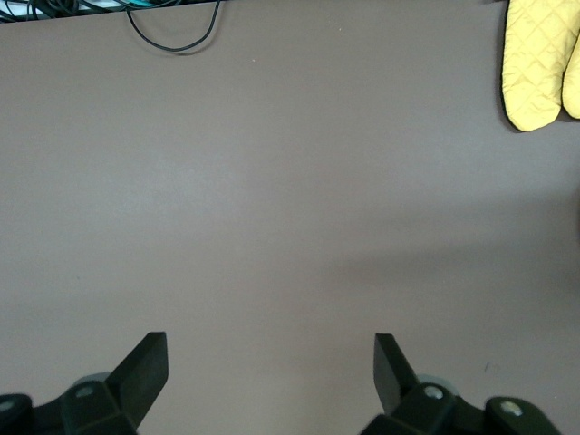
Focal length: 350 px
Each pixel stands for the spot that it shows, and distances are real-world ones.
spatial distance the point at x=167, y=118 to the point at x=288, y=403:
55.2 centimeters
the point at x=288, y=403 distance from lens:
63.7 centimeters
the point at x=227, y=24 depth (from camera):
59.1 centimeters
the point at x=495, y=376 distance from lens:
63.4 centimeters
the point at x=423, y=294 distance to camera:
62.4 centimeters
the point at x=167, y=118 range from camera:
60.2 centimeters
